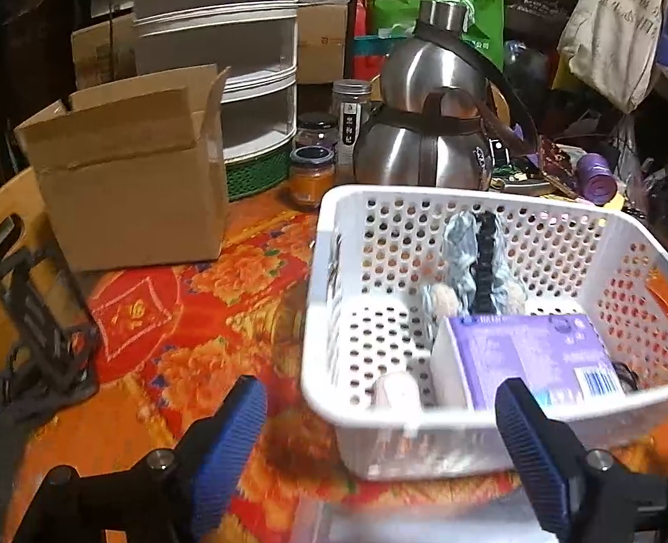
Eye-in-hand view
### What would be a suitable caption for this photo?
A gripper reaches toward a white basket on a cluttered table with a bright floral cover.

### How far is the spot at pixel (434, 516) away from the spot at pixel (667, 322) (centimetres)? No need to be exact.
25

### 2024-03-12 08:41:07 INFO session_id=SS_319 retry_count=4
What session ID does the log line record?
The log line records the session ID SS_319.

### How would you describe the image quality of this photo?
The image is somewhat soft and grainy, with a dim background.

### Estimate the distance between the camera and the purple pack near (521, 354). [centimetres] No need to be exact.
22

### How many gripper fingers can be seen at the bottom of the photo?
Two gripper fingers can be seen.

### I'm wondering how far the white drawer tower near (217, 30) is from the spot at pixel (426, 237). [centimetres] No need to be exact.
34

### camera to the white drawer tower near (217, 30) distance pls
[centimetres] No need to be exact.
38

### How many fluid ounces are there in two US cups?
There are 16 US fluid ounces in two US cups.

